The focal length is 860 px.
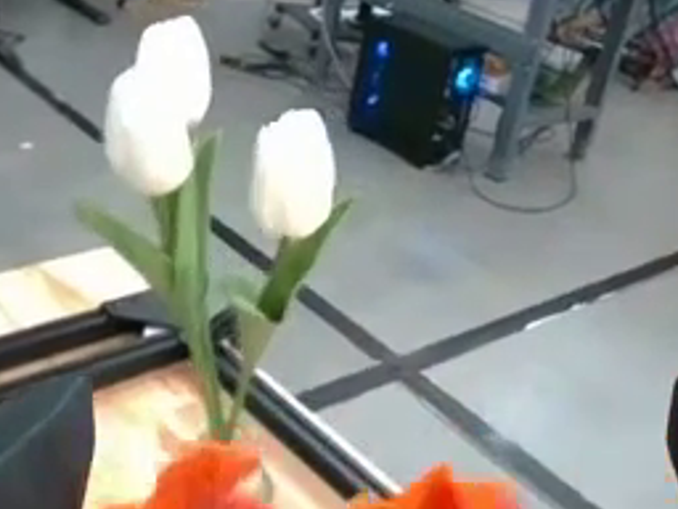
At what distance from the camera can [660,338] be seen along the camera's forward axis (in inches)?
99.96

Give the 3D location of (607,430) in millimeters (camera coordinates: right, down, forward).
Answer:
(653, 430, 2097)

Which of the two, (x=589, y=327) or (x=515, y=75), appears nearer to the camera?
(x=589, y=327)

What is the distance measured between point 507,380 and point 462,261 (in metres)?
0.609

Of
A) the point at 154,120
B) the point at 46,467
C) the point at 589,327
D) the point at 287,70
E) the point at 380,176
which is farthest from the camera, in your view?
the point at 287,70

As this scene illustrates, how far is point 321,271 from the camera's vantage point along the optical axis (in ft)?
8.306

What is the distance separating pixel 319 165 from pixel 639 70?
5.037m

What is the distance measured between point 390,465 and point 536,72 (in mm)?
1857

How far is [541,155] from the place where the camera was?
369.5 cm

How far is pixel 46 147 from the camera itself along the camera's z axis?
2.916m

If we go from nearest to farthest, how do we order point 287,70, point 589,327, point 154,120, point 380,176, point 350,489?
point 154,120 → point 350,489 → point 589,327 → point 380,176 → point 287,70

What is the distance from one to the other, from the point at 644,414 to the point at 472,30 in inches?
64.61

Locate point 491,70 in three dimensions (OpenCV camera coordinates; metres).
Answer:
(0.585, -0.709, 3.348)

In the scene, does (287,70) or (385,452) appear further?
(287,70)

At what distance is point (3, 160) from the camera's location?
278.2 centimetres

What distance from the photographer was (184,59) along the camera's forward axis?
1.183 ft

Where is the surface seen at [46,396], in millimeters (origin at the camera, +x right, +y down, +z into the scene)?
(-33, 16, 96)

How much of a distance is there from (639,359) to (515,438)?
603 millimetres

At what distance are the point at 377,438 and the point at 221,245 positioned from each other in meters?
0.868

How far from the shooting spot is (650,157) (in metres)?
3.922

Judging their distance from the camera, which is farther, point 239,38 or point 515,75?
point 239,38

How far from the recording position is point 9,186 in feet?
8.605

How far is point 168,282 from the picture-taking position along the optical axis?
370 millimetres
